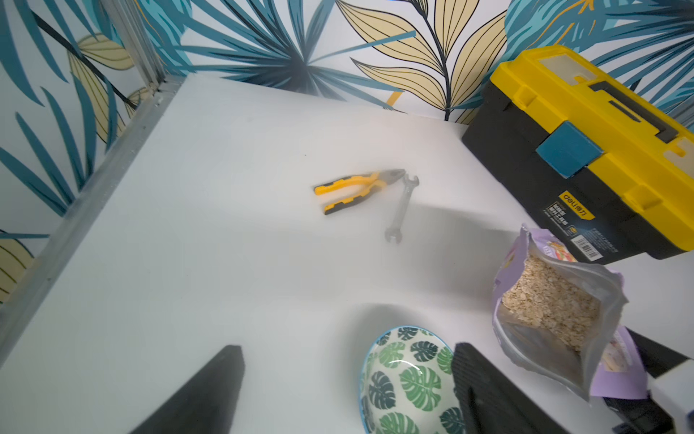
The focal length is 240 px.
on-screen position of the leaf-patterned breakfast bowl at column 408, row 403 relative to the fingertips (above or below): below
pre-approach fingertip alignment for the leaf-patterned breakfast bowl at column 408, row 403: right: 7.1 cm / down: 22.0 cm
